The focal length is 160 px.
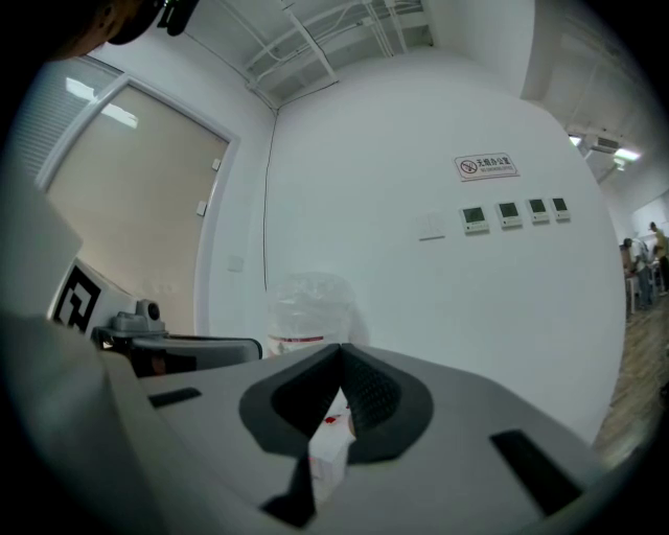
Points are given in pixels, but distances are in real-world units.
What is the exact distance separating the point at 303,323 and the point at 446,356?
450mm

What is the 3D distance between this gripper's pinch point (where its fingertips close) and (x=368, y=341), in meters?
0.478

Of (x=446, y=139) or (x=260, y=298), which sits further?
(x=260, y=298)

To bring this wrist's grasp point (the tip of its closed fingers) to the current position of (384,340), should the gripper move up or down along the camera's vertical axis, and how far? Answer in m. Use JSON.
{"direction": "down", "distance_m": 0.199}

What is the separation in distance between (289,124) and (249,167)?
1.688 ft

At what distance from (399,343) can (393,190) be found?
55.3 centimetres

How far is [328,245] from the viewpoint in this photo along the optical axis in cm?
65.3

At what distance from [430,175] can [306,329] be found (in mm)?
666

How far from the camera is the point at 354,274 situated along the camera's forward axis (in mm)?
581

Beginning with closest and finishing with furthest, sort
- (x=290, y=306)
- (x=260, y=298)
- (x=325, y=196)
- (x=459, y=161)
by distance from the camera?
(x=290, y=306)
(x=459, y=161)
(x=325, y=196)
(x=260, y=298)

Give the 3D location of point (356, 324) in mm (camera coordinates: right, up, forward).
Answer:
(70, -212, 548)

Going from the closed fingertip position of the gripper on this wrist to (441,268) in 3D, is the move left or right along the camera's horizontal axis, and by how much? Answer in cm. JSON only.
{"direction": "right", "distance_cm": 33.8}

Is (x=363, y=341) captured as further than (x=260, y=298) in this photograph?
No

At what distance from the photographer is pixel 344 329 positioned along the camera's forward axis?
42.5cm

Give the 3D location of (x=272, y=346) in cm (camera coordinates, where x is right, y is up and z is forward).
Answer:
(-17.2, -21.2, 37.3)

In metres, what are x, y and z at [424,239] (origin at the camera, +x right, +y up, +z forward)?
(0.292, 0.088, 0.484)

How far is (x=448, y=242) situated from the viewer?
447 millimetres

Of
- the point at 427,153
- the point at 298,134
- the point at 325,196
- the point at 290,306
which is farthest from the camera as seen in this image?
the point at 298,134

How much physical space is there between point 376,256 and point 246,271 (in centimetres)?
79.5

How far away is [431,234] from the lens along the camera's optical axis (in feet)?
1.562

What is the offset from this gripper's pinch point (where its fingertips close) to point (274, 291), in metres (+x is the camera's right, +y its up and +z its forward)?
(-0.150, -0.009, 0.268)

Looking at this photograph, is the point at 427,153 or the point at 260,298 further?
the point at 260,298

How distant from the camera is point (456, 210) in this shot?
1.454ft

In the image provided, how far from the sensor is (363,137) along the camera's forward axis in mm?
662

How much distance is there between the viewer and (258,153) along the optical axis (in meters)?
1.062

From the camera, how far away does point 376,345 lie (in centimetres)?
50.3

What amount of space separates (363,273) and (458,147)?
645 mm
